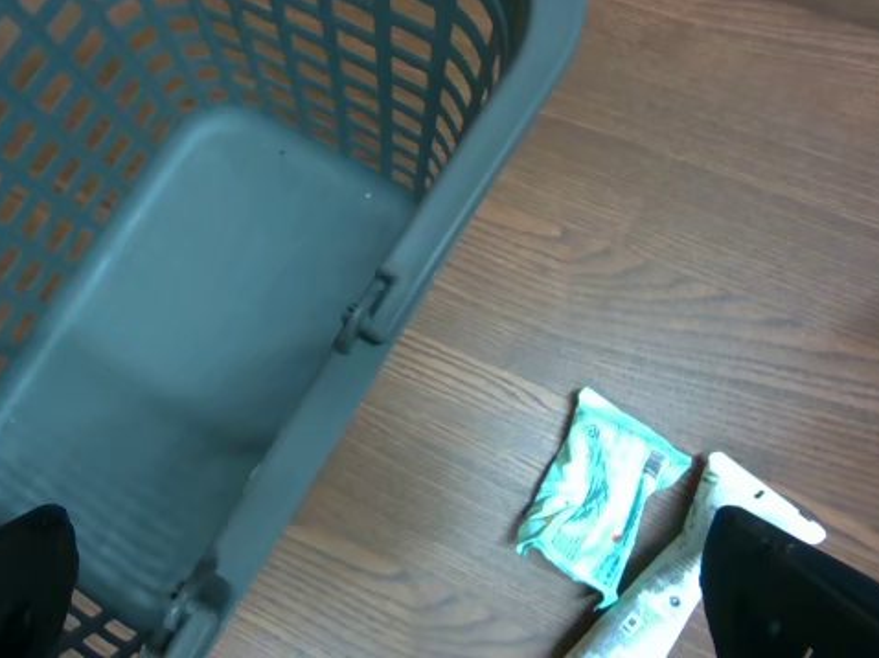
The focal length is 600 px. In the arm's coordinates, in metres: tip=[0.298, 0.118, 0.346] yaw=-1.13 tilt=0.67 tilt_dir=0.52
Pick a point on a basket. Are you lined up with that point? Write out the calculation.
Basket: pixel (136, 192)
Going straight down, the gripper lands at: (403, 477)
Offset right in the picture ≈ -0.210 m
Offset up in the picture ≈ 0.215 m
Picture right, in the arm's axes = (cos(yaw), sin(yaw)) = (cos(-1.13), sin(-1.13)) = (0.427, -0.904)
Picture up, in the arm's axes = (-sin(yaw), cos(yaw)) = (0.904, 0.427)
Move = offset right × picture right + offset up × picture up = -0.210 × (0.427, -0.904) + 0.215 × (0.904, 0.427) = (0.105, 0.282) m
New position = tip + move = (0.298, 0.118) + (0.105, 0.282) = (0.403, 0.400) m
Distance to move = √(0.105² + 0.282²) = 0.301 m
Lined up (within 0.02 m)? 0.301 ≥ 0.02, so no
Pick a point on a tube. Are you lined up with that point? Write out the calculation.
Tube: pixel (639, 627)
Going straight down, the gripper lands at: (403, 477)
Offset right in the picture ≈ 0.148 m
Offset up in the picture ≈ -0.089 m
Picture right, in the arm's axes = (cos(yaw), sin(yaw)) = (cos(-1.13), sin(-1.13)) = (0.427, -0.904)
Picture up, in the arm's axes = (-sin(yaw), cos(yaw)) = (0.904, 0.427)
Move = offset right × picture right + offset up × picture up = 0.148 × (0.427, -0.904) + (-0.089) × (0.904, 0.427) = (-0.017, -0.172) m
New position = tip + move = (0.298, 0.118) + (-0.017, -0.172) = (0.281, -0.054) m
Distance to move = √((-0.017)² + (-0.172)²) = 0.173 m
Lined up (within 0.02 m)? 0.173 ≥ 0.02, so no
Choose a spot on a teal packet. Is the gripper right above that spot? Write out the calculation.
Teal packet: pixel (618, 462)
Going straight down, the gripper lands at: (403, 477)
Offset right in the picture ≈ 0.145 m
Offset up in the picture ≈ 0.012 m
Picture right, in the arm's axes = (cos(yaw), sin(yaw)) = (cos(-1.13), sin(-1.13)) = (0.427, -0.904)
Picture up, in the arm's axes = (-sin(yaw), cos(yaw)) = (0.904, 0.427)
Move = offset right × picture right + offset up × picture up = 0.145 × (0.427, -0.904) + 0.012 × (0.904, 0.427) = (0.073, -0.126) m
New position = tip + move = (0.298, 0.118) + (0.073, -0.126) = (0.371, -0.008) m
Distance to move = √(0.073² + (-0.126)²) = 0.146 m
Lined up (within 0.02 m)? 0.146 ≥ 0.02, so no
